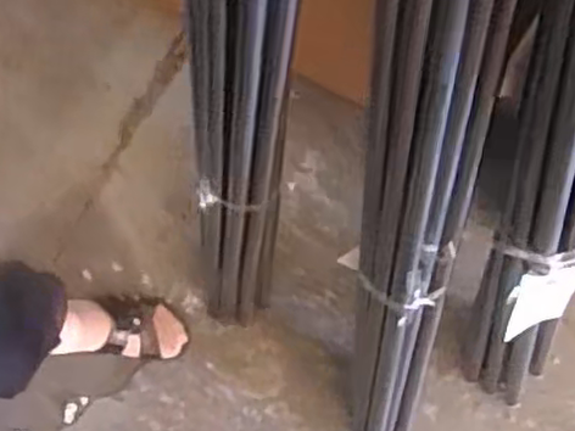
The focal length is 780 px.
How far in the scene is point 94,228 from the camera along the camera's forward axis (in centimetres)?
123.7

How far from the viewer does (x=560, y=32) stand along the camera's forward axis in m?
0.611

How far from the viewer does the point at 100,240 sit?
1.230 metres

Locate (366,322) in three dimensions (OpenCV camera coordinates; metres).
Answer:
(0.117, 0.155, 1.151)

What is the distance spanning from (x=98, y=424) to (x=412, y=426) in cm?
45.5

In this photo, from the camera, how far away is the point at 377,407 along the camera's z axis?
3.720 ft

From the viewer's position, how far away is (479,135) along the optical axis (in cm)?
68.4

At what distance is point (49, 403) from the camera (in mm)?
1195

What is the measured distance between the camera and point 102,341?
3.640 ft

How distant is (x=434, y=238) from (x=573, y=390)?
0.509 m

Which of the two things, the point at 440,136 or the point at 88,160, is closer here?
the point at 440,136

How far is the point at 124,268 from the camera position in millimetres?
1209

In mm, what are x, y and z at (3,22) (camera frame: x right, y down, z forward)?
(-451, -310, 1277)

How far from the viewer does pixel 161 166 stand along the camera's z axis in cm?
122.0

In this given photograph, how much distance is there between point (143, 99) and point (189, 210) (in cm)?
19.4

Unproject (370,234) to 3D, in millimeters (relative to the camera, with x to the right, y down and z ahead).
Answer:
(90, 19, 831)

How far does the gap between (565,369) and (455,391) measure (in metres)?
0.166

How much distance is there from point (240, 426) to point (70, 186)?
455 mm

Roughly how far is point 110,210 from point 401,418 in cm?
53.9
